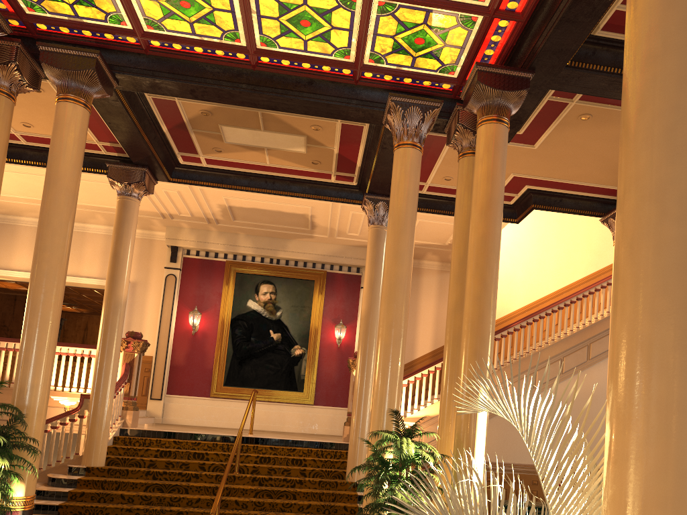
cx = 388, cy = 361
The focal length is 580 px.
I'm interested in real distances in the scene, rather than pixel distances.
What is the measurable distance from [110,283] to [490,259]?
6563 millimetres

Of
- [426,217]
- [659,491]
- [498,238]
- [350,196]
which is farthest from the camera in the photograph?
[426,217]

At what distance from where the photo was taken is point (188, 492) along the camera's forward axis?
911 cm

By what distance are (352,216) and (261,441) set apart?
518 cm

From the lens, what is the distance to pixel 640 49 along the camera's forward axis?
1448mm

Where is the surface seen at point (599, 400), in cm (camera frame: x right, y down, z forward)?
(433, 81, 1200)

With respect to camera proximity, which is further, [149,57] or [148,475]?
[148,475]

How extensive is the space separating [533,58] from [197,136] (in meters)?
5.42

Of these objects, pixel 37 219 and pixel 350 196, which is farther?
pixel 37 219

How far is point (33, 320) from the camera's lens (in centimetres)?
635

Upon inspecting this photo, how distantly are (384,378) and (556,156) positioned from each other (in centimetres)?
471

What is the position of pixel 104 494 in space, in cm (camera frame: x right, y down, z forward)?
(-421, 198, 867)

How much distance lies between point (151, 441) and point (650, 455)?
10.2 m

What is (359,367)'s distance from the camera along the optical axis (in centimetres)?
1003

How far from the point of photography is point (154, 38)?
6651mm

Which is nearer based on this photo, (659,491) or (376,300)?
(659,491)

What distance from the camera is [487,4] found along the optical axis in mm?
5796

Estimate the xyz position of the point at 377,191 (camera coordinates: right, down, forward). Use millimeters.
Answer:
(-248, -2922, 10025)

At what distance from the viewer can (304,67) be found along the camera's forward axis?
278 inches

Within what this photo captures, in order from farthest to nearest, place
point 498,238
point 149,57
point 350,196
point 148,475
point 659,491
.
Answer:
point 350,196
point 148,475
point 149,57
point 498,238
point 659,491

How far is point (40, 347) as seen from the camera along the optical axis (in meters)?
6.36

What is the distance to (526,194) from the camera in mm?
10341

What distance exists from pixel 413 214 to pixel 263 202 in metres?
5.95
